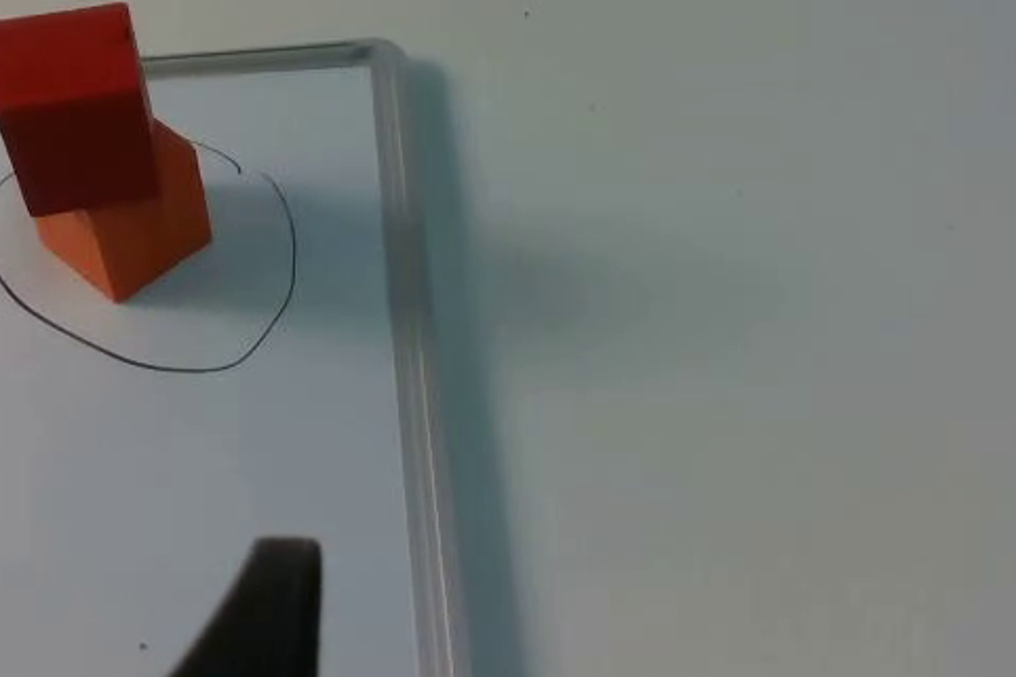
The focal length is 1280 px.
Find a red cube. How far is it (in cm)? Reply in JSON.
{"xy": [66, 72], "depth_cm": 42.7}
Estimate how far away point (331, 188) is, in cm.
53.1
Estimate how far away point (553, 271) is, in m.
0.498
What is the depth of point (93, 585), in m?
0.418
